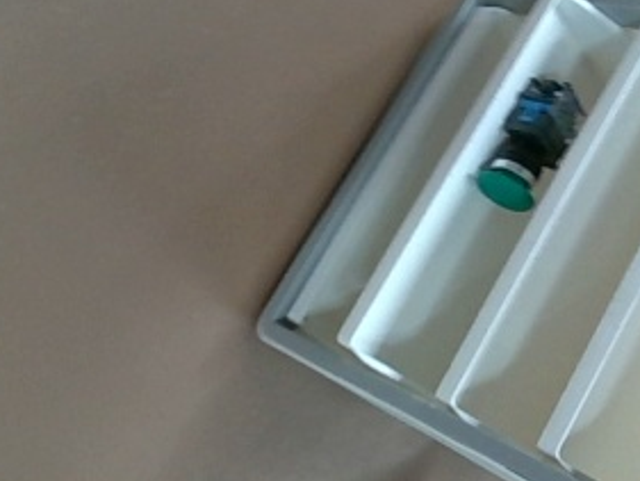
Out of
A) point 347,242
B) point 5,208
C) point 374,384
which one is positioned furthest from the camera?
point 347,242

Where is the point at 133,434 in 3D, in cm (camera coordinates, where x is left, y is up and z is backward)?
(11.1, -11.6, -53.5)

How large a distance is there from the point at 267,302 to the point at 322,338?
0.049 meters

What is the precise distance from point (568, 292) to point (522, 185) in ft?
0.251

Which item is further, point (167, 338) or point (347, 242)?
point (347, 242)

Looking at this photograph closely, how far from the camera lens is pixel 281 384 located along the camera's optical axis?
603 millimetres

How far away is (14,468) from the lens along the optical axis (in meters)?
0.492

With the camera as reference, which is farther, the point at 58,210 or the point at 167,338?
the point at 167,338

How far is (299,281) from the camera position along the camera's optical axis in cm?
56.5

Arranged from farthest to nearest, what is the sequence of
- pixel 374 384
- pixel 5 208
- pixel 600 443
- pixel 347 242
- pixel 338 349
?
pixel 347 242, pixel 338 349, pixel 374 384, pixel 5 208, pixel 600 443

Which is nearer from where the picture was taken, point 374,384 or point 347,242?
point 374,384

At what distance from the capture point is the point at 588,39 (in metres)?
0.534

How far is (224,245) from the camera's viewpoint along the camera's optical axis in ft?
1.769

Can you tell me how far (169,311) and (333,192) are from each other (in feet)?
0.439

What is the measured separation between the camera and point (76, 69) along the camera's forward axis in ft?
1.478

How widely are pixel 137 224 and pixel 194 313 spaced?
0.233ft

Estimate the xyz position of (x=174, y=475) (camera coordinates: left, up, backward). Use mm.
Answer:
(91, -149, -564)

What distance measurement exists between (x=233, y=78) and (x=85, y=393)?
0.640 ft

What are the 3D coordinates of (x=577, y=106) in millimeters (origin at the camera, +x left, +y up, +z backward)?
(-158, 82, -533)

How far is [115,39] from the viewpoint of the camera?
459 mm

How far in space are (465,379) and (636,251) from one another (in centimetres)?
11.6

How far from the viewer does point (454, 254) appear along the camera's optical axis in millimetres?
530

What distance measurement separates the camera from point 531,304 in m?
0.470
